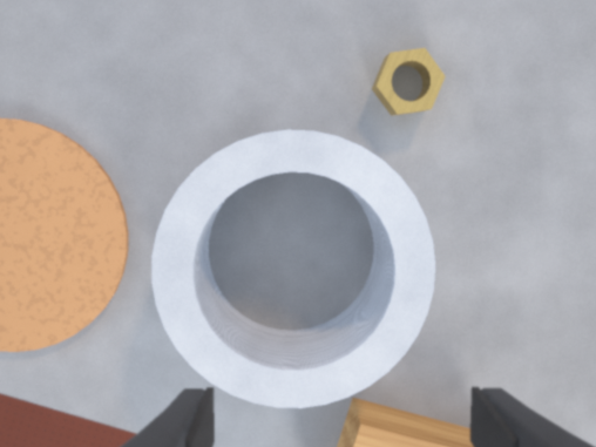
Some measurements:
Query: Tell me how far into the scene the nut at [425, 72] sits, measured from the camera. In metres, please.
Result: 0.241
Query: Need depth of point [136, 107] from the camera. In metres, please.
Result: 0.247
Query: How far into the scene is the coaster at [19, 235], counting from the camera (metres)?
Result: 0.248
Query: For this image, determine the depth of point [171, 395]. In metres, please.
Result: 0.265
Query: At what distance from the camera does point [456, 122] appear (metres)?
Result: 0.253
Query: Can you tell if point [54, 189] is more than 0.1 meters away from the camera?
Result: Yes.
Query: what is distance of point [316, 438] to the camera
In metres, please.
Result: 0.271
